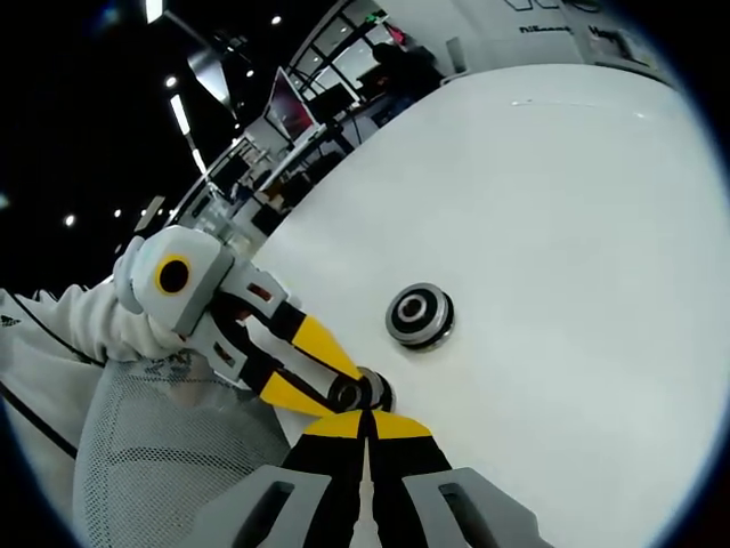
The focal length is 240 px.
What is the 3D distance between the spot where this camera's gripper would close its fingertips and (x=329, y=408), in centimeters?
2.9

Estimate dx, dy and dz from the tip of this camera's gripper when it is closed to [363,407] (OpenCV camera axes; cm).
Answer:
(-0.7, 0.5, 0.2)

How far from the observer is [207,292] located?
0.482ft

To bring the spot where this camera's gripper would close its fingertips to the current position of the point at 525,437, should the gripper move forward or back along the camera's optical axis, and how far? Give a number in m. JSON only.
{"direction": "back", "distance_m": 0.043}

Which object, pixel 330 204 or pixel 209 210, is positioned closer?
pixel 330 204

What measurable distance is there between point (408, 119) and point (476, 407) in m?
0.697

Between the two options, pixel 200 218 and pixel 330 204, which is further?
pixel 200 218

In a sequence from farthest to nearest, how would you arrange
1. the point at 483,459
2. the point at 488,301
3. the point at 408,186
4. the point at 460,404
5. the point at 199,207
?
1. the point at 199,207
2. the point at 408,186
3. the point at 488,301
4. the point at 460,404
5. the point at 483,459

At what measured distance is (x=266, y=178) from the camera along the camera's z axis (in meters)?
0.758

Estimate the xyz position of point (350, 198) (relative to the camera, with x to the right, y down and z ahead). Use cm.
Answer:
(-2.9, -15.6, 38.1)

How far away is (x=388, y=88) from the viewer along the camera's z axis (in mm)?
1541

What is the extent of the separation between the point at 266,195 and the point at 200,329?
4.318m

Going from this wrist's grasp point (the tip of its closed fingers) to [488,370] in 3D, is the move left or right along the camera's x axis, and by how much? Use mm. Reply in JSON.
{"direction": "right", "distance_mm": 62}

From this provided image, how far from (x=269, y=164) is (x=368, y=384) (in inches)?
202.30

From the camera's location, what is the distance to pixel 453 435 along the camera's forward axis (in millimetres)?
106

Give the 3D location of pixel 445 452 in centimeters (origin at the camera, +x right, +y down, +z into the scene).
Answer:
(4.1, 8.5, 10.2)

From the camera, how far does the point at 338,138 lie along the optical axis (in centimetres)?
69.7

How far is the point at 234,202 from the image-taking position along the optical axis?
3422 mm

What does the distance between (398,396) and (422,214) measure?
17.7 cm

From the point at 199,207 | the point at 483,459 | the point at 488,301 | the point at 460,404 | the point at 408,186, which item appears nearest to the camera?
the point at 483,459

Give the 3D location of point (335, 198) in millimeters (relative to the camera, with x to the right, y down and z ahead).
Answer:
(-60, -176, 428)

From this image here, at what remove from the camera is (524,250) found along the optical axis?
0.141m

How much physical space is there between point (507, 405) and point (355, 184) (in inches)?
16.42

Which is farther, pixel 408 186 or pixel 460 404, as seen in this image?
pixel 408 186

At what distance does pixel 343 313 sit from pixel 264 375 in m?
0.098

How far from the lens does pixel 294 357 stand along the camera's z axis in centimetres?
22.3

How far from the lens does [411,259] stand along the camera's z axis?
0.206 metres
